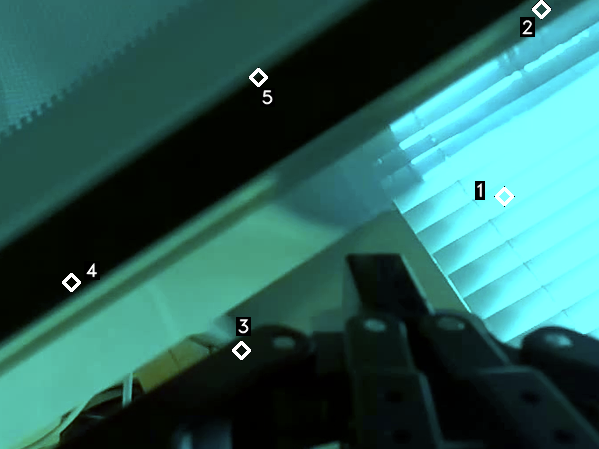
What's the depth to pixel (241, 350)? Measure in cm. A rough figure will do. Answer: 12 centimeters.
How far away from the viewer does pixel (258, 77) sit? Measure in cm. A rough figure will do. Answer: Somewhere near 13 centimeters.
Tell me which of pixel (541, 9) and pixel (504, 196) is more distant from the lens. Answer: It's pixel (504, 196).
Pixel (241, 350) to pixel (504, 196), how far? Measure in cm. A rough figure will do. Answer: Around 98 centimeters, point to point.
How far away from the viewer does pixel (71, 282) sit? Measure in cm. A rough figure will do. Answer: Looks like 13 centimeters.
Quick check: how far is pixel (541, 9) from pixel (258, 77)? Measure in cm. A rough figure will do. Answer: 5 centimeters
